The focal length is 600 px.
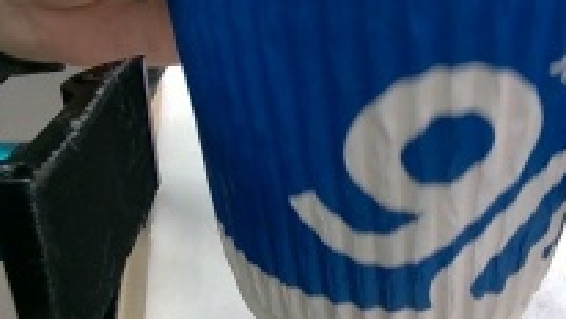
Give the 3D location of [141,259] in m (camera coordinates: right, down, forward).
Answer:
(-0.070, 0.050, 0.307)

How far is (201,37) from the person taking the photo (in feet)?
0.31

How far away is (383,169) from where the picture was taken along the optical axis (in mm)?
89

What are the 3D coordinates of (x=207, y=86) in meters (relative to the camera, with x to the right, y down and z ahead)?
(-0.012, -0.012, 0.100)

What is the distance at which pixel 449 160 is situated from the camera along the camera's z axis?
88 millimetres

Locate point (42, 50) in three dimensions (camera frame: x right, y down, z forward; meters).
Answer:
(-0.089, -0.041, 0.225)

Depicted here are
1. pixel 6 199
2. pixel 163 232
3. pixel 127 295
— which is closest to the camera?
pixel 6 199

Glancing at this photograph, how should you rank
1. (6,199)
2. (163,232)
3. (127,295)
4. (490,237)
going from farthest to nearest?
(163,232)
(127,295)
(490,237)
(6,199)

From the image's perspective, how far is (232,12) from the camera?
85 mm

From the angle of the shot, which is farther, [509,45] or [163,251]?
[163,251]

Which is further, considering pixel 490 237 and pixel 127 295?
pixel 127 295

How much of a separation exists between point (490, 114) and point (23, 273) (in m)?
0.07

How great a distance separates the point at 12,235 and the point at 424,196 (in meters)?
0.06

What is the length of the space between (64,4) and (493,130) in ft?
0.53

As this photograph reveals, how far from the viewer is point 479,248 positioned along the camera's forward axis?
0.10 metres

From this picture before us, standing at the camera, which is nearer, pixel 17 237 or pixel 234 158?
pixel 17 237

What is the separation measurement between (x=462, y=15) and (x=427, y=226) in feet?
0.12

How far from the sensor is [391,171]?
9.0 cm

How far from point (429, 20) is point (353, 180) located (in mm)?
28

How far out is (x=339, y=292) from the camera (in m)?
0.11

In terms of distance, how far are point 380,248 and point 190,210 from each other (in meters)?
0.24

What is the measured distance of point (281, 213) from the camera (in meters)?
0.10

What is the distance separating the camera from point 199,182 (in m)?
0.35
